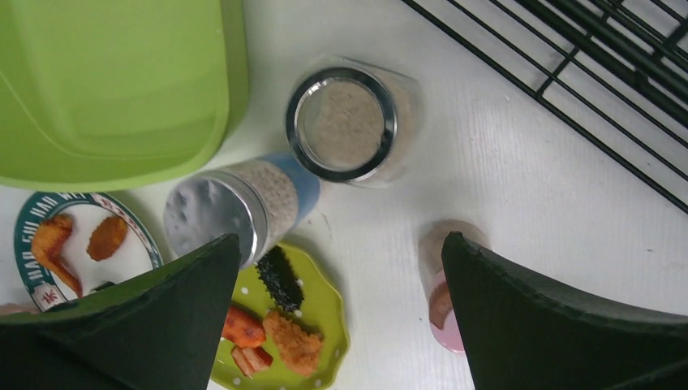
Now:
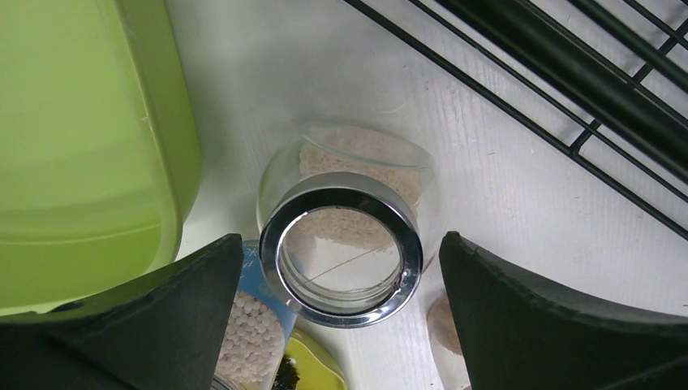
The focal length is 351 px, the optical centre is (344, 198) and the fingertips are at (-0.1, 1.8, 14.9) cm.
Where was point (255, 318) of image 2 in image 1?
[279, 184]
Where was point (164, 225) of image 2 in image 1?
[218, 114]
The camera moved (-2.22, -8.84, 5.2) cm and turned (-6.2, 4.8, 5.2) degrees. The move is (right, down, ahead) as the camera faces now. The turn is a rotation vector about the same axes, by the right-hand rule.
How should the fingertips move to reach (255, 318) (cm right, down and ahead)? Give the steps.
Same point in image 1: (279, 184)
Lens distortion: small
Without the rotation = (279, 184) rotated by (6.2, -4.8, -5.2) degrees = (244, 153)
Shift in y = 153 − 318 = -165 px
Pixels from centre = 153 − 198 = -45 px
Depth = (focal length × move down − pixels from centre × move ahead) / shift = (351 × (-8.84) − (-45) × 5.2) / (-165) = (-3102.84 − (-234)) / (-165) = -2868.84 / (-165) = 17.4 cm
Right of the camera = (x − centre x) × depth / focal length = (255 − 344) × 17.4 / 351 = -4.4 cm
Down from the camera = (y − centre y) × depth / focal length = (318 − 198) × 17.4 / 351 = 5.9 cm
Offset = (right, down, depth) − fingertips = (-4.4, 5.9, 17.4) − (-0.1, 1.8, 14.9) = (-4.3, 4.1, 2.5) cm
If I closed now, would that point be between the fingertips? no
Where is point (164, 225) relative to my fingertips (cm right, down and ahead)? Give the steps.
Same point in image 1: (218, 114)
Lens distortion: small
Without the rotation = (218, 114) rotated by (6.2, -4.8, -5.2) degrees = (170, 83)
Shift in y = 83 − 225 = -142 px
Pixels from centre = 83 − 198 = -115 px
Depth = (focal length × move down − pixels from centre × move ahead) / shift = (351 × (-8.84) − (-115) × 5.2) / (-142) = (-3102.84 − (-598)) / (-142) = -2504.84 / (-142) = 17.6 cm
Right of the camera = (x − centre x) × depth / focal length = (164 − 344) × 17.6 / 351 = -9.0 cm
Down from the camera = (y − centre y) × depth / focal length = (225 − 198) × 17.6 / 351 = 1.4 cm
Offset = (right, down, depth) − fingertips = (-9.0, 1.4, 17.6) − (-0.1, 1.8, 14.9) = (-8.9, -0.4, 2.7) cm
If I closed now, would that point be between the fingertips? no
